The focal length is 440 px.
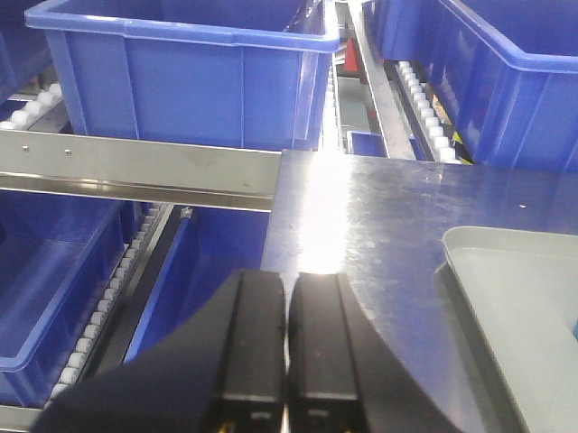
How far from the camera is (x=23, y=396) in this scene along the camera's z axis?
795 mm

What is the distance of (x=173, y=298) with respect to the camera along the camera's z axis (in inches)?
36.78

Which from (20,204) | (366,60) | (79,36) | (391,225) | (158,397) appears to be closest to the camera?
(158,397)

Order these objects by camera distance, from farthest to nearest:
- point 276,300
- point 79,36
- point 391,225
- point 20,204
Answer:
1. point 20,204
2. point 79,36
3. point 391,225
4. point 276,300

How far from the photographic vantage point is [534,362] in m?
0.284

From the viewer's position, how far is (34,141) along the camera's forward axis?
58.0 cm

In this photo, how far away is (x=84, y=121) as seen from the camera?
569 millimetres

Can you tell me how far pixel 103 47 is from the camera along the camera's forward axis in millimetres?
508

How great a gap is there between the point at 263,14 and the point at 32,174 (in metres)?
0.508

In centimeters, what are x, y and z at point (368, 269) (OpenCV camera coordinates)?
(6.8, 5.6, 34.9)

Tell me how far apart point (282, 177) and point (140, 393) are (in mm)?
418

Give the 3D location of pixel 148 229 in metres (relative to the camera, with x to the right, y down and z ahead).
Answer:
(-0.361, 0.089, 1.225)

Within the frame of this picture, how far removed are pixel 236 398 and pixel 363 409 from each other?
0.066 ft

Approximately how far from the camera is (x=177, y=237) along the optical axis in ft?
3.196

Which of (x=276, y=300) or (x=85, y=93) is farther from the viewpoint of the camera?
(x=85, y=93)

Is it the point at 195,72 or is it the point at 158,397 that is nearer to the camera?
the point at 158,397

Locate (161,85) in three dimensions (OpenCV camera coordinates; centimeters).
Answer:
(-14.1, -13.3, 53.0)

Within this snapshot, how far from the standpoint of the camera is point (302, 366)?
0.080m

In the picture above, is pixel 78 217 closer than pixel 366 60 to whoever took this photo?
No

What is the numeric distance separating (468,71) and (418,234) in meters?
0.322

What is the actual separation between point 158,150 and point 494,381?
1.483ft

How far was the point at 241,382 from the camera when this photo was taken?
0.076 metres

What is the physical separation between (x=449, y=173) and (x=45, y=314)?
722mm
